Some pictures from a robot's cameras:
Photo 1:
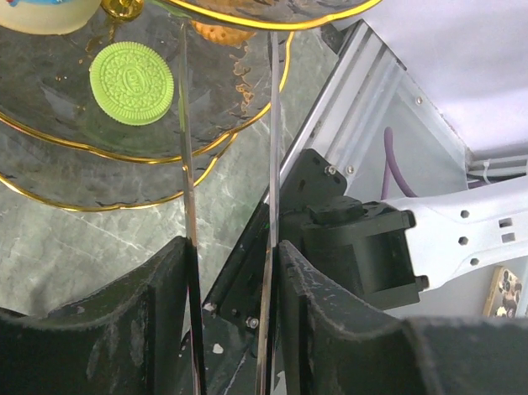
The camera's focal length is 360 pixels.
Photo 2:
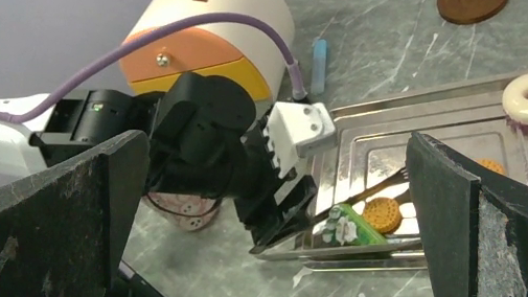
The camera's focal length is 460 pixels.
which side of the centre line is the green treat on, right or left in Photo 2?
right
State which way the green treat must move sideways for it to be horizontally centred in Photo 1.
right
